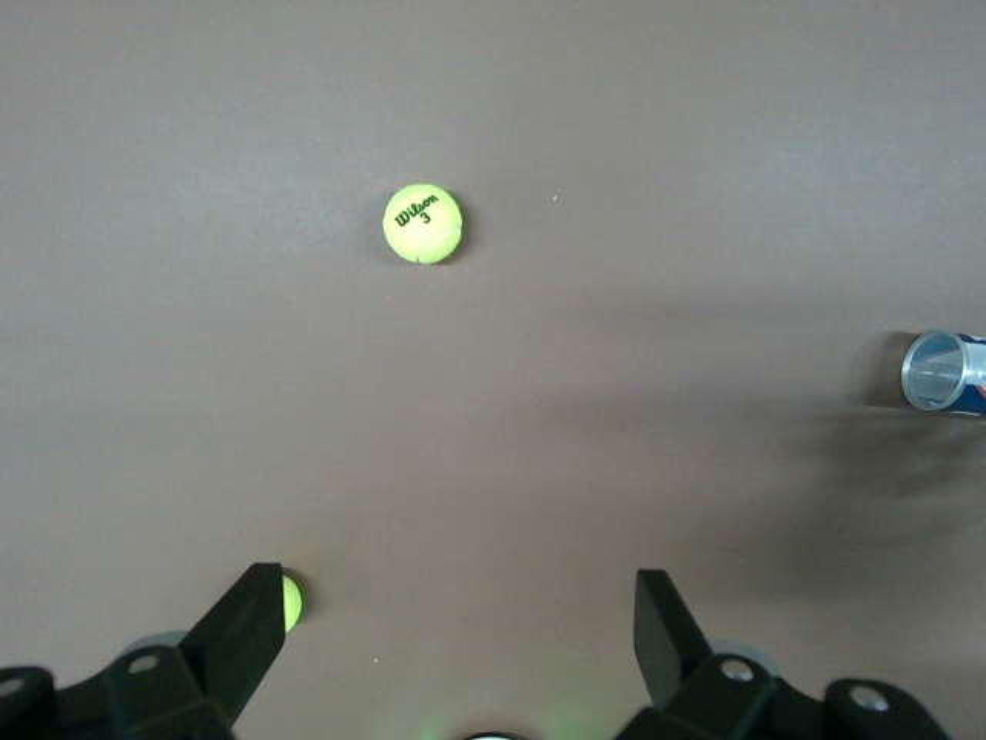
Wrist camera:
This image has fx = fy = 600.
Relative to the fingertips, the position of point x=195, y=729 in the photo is lower.
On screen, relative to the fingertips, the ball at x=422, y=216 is higher.
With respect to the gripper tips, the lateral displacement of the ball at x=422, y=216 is 53 mm left.
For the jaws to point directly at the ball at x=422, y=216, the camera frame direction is up.
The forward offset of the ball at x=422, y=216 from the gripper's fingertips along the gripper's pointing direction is 350 mm.
